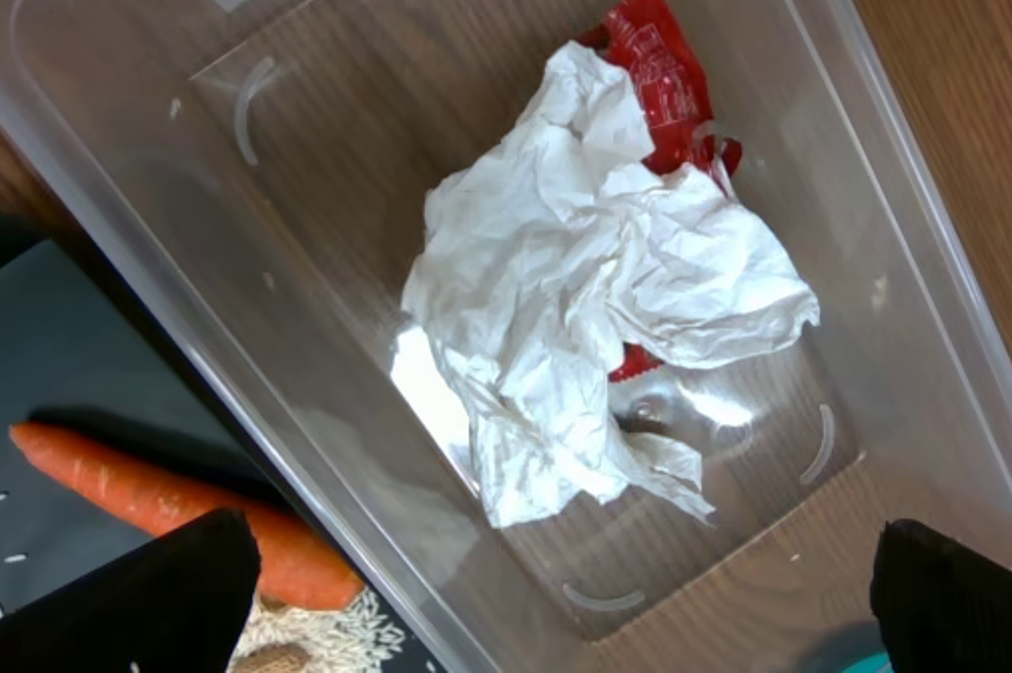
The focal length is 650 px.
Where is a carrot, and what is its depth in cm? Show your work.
Location: (149, 495)
Edge pixels: (25, 422), (355, 595)
Size in the image = √((355 − 25)² + (595 − 422)²) = 373 px
Actual size ≈ 13.2 cm
Distance = focal length × actual size ÷ size in the image = 650 × 13.2 ÷ 373 = 23.0 cm
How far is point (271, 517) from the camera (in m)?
0.239
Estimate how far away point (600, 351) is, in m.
0.227
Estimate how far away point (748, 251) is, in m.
0.236
